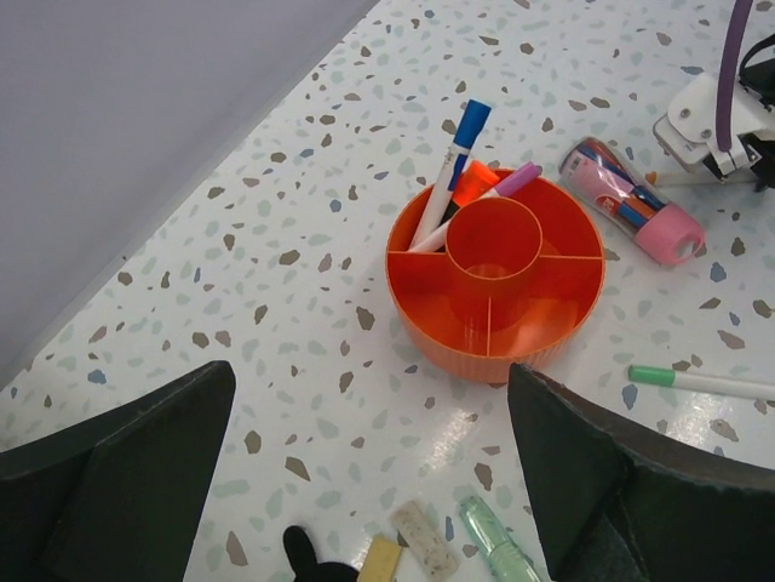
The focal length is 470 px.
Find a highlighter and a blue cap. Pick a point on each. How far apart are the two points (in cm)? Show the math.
Highlighter: pixel (510, 564), depth ≈ 32.4 cm
Blue cap: pixel (475, 115), depth ≈ 32.2 cm
Offset across the image ≈ 31.0 cm
Depth offset = 32.4 − 32.2 = 0.2 cm
Total distance = √(offset across the image² + depth offset²) = √(31.0² + 0.2²) = 31.0 cm
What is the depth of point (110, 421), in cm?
9.4
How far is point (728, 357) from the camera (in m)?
0.364
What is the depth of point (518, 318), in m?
0.370
